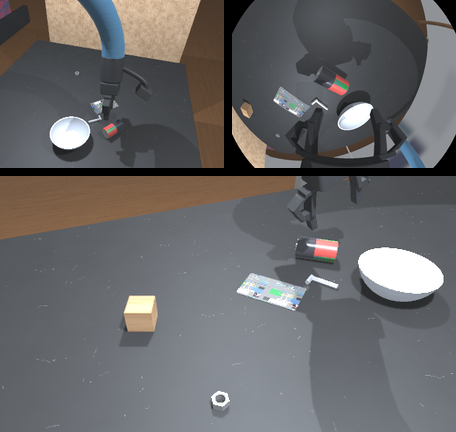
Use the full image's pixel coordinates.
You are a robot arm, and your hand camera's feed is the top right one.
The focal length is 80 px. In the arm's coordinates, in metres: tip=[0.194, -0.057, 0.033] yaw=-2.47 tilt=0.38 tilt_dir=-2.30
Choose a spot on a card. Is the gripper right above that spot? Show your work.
Card: pixel (290, 102)
Spot straight below the gripper: (336, 92)
Error right in the image ≈ -0.109 m
Error up in the image ≈ -0.026 m
Image right, in the arm's axes = (cos(yaw), sin(yaw)) = (cos(-2.47), sin(-2.47)) = (-0.783, -0.622)
Image up, in the arm's axes = (-sin(yaw), cos(yaw)) = (0.622, -0.783)
Move = error right * image right + error up * image up = -0.109 * (-0.783, -0.622) + (-0.026) * (0.622, -0.783) = (0.069, 0.088) m
Goal = tip + move = (0.194, -0.057) + (0.069, 0.088) = (0.263, 0.031) m
Distance to move = sqrt(0.069^2 + 0.088^2) = 0.112 m
Lined up (within 0.02 m)? 0.112 >= 0.02, so no
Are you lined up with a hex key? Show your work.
Hex key: pixel (319, 103)
Spot straight below the gripper: (336, 92)
Error right in the image ≈ -0.036 m
Error up in the image ≈ -0.037 m
Image right, in the arm's axes = (cos(yaw), sin(yaw)) = (cos(-2.47), sin(-2.47)) = (-0.783, -0.622)
Image up, in the arm's axes = (-sin(yaw), cos(yaw)) = (0.622, -0.783)
Move = error right * image right + error up * image up = -0.036 * (-0.783, -0.622) + (-0.037) * (0.622, -0.783) = (0.005, 0.051) m
Goal = tip + move = (0.194, -0.057) + (0.005, 0.051) = (0.199, -0.006) m
Distance to move = sqrt(0.005^2 + 0.051^2) = 0.051 m
Lined up (within 0.02 m)? 0.051 >= 0.02, so no
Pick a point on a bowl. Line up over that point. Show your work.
Bowl: pixel (354, 115)
Spot straight below the gripper: (336, 92)
Error right in the image ≈ 0.059 m
Error up in the image ≈ -0.120 m
Image right, in the arm's axes = (cos(yaw), sin(yaw)) = (cos(-2.47), sin(-2.47)) = (-0.783, -0.622)
Image up, in the arm's axes = (-sin(yaw), cos(yaw)) = (0.622, -0.783)
Move = error right * image right + error up * image up = 0.059 * (-0.783, -0.622) + (-0.120) * (0.622, -0.783) = (-0.121, 0.057) m
Goal = tip + move = (0.194, -0.057) + (-0.121, 0.057) = (0.073, 0.000) m
Distance to move = sqrt((-0.121)^2 + 0.057^2) = 0.134 m
Lined up already (within 0.02 m)? 0.134 >= 0.02, so no
